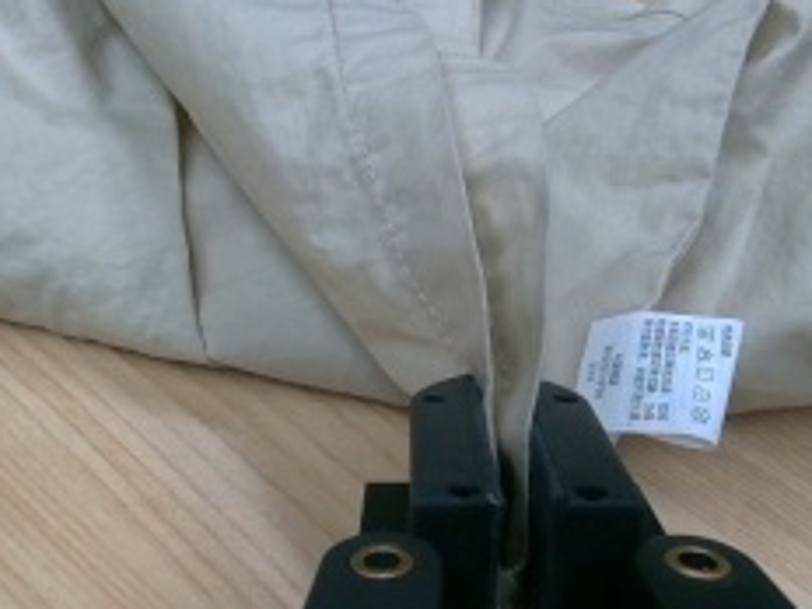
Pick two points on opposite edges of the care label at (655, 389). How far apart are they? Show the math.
Physical span ≈ 2.4 cm
Endpoints: (649, 437), (666, 312)
Apparent span = sqrt((666 - 649)^2 + (437 - 312)^2) = 126 px
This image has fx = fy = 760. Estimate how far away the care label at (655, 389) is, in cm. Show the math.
Distance = focal length * physical span / apparent span = 760 * 2.4 / 126 = 14.5 cm
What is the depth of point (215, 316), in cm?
17.3
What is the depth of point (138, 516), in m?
0.159
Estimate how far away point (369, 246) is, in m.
0.128
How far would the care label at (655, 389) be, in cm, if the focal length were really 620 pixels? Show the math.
Distance = focal length * physical span / apparent span = 620 * 2.4 / 126 = 11.8 cm
